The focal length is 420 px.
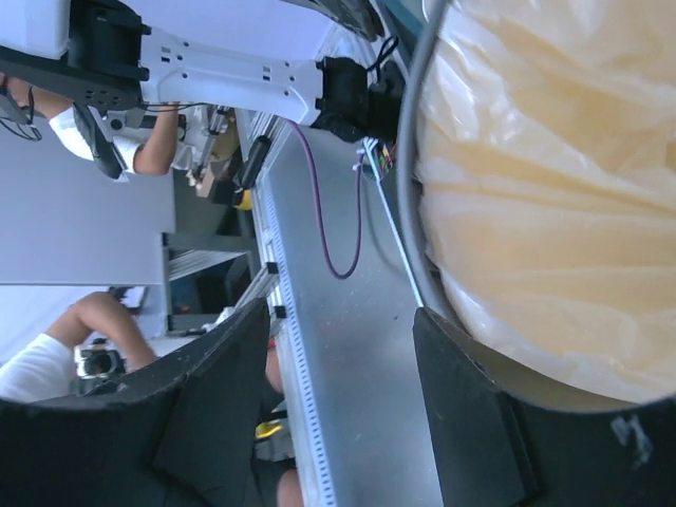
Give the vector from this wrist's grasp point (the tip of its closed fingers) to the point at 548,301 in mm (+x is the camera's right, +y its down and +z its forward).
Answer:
(87, -1, 21)

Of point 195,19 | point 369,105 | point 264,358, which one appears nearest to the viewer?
point 264,358

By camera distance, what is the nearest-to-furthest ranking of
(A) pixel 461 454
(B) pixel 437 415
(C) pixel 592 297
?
(A) pixel 461 454, (B) pixel 437 415, (C) pixel 592 297

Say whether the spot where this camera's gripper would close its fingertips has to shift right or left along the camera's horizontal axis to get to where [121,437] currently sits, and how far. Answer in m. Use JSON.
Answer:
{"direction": "left", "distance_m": 0.026}

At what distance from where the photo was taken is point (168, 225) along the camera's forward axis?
241.6 cm

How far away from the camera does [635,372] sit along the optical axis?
0.439 ft

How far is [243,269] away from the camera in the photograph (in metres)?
2.896

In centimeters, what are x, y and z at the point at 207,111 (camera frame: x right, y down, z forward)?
(-45.3, -49.3, 138.3)

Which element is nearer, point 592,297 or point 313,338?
point 592,297

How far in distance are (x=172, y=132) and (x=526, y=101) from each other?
51.98 inches

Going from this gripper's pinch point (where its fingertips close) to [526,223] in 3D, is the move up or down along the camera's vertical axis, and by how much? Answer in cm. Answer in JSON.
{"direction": "up", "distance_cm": 3.6}

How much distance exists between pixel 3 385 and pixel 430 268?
1.087 meters

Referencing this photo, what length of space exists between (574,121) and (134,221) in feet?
8.125

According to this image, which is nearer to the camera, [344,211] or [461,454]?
[461,454]

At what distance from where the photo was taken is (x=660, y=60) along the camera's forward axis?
186mm

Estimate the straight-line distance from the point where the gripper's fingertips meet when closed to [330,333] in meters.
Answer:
0.595

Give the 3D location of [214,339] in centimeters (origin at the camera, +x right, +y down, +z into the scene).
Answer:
(-3.2, 2.1, 10.4)

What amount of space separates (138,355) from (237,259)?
1842mm

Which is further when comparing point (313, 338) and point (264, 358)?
point (313, 338)

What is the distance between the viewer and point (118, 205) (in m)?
2.294

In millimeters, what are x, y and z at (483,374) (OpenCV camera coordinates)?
(28, 23, 83)

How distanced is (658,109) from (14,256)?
8.117ft

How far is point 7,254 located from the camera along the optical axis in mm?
1955

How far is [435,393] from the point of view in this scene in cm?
11.1

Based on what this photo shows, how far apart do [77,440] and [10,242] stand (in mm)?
2484

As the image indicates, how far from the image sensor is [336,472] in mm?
697

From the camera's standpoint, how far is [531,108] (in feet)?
0.604
